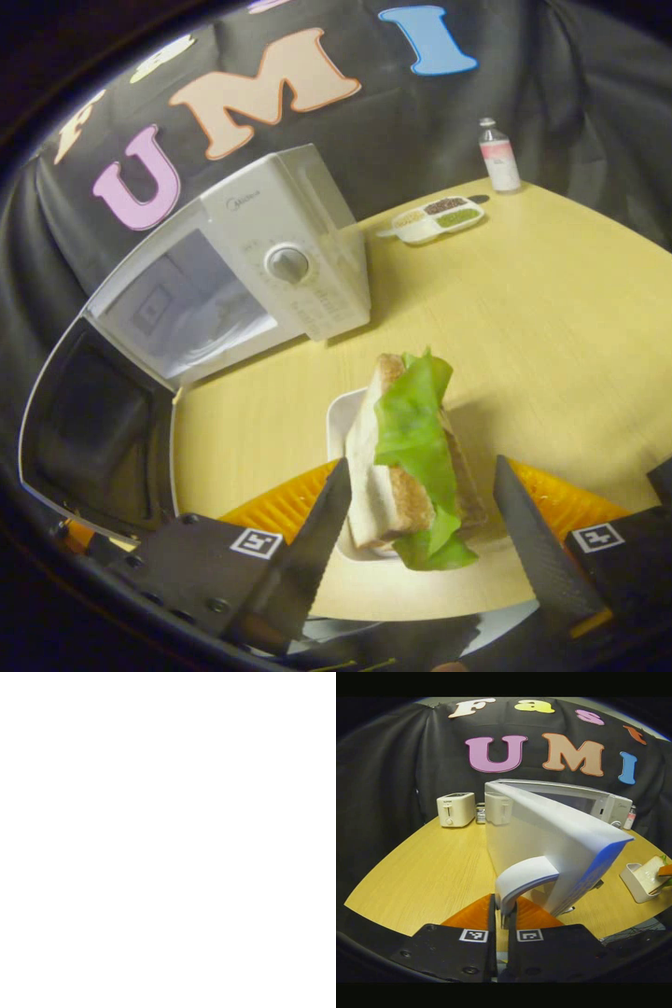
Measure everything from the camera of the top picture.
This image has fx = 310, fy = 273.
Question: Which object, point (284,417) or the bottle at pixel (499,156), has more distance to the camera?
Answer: the bottle at pixel (499,156)

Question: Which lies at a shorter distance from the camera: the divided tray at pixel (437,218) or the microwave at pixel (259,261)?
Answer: the microwave

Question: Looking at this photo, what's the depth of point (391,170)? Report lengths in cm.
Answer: approximately 56 centimetres

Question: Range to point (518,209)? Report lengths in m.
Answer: approximately 0.40 metres

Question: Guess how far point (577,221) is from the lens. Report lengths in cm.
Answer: approximately 31 centimetres

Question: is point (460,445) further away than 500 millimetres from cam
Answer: no

